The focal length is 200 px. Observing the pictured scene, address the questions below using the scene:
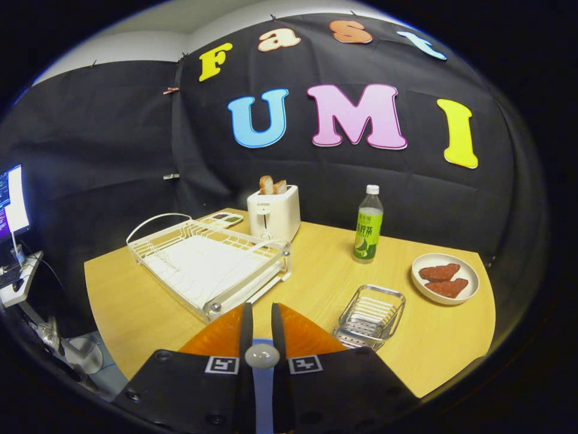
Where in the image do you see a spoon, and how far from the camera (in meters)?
(262, 361), 0.063 meters

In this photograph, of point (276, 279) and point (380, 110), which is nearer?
point (276, 279)

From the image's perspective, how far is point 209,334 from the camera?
8.5 cm

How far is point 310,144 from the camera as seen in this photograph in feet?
2.304

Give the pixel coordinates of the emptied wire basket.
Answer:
(370,316)

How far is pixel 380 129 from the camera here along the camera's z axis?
575mm

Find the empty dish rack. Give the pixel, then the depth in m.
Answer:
(208,265), 0.466 m

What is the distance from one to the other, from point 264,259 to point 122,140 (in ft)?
3.298

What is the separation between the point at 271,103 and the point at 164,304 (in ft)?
2.854

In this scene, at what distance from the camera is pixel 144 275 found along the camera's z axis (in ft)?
1.355

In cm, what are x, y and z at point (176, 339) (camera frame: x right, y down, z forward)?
(-18.7, 24.3, 23.3)

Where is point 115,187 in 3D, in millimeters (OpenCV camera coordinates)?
(-875, -193, 706)

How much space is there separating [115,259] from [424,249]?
104.9 cm

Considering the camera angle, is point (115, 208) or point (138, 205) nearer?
point (115, 208)

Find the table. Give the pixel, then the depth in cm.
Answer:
(307, 271), 45.8 cm

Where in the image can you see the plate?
(445,277)

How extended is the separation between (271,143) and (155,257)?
0.659 meters

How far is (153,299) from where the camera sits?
0.329 meters

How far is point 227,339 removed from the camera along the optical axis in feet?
0.271

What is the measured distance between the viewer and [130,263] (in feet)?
1.537

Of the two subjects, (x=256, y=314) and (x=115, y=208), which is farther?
(x=115, y=208)

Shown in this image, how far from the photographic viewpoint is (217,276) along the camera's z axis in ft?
1.373
